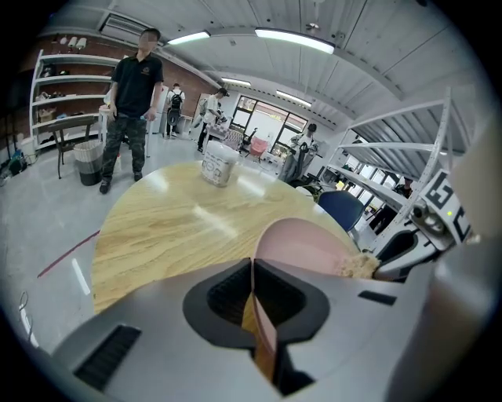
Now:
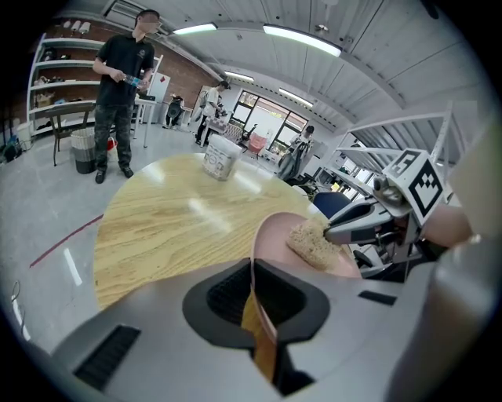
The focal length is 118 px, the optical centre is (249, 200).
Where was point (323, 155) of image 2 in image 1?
[325, 154]
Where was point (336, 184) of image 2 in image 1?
[340, 183]
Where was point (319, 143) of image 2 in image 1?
[320, 142]
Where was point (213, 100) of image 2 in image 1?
[213, 107]
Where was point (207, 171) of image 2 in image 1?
[205, 178]
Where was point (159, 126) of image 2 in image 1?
[160, 135]
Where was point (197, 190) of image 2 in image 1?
[195, 198]
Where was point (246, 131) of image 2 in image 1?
[247, 135]
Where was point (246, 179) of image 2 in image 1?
[249, 183]
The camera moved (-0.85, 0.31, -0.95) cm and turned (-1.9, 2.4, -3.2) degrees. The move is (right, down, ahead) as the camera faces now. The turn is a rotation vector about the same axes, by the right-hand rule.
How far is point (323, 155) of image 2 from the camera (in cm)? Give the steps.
Match in image 1: (325, 154)
Lens distortion: too large to triangulate
Estimated depth ~ 443.4 cm
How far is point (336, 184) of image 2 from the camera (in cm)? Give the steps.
Match in image 1: (340, 183)
Lens distortion: too large to triangulate
Estimated depth ~ 490.3 cm
